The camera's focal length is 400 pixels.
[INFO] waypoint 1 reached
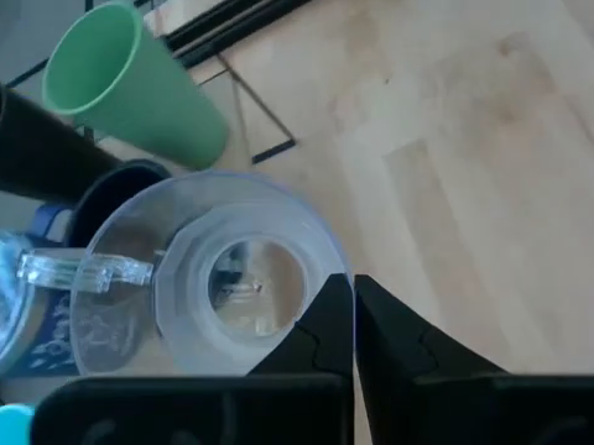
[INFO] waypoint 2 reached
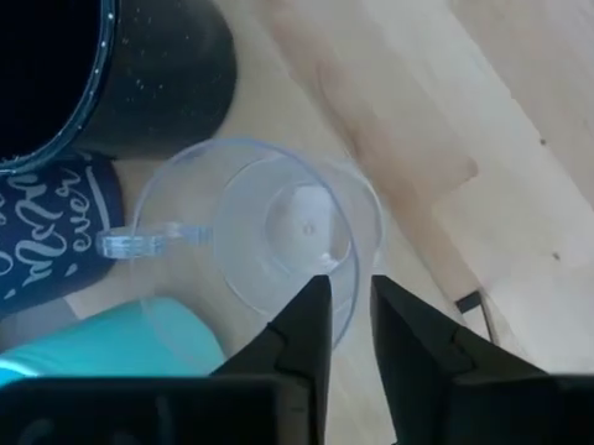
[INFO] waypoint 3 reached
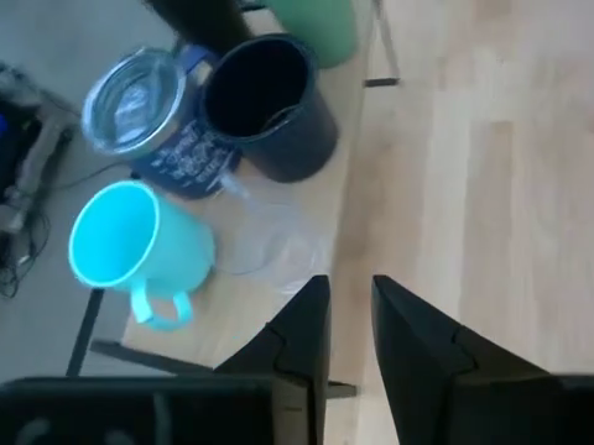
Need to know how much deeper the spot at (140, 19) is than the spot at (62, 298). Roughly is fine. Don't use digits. forty-six centimetres
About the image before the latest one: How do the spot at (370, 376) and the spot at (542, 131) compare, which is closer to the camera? the spot at (370, 376)
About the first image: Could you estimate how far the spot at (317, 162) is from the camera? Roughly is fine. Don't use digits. forty-nine centimetres
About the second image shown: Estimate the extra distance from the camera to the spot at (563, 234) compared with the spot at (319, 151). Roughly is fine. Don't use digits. nine centimetres
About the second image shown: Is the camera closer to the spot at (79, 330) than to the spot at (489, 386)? no
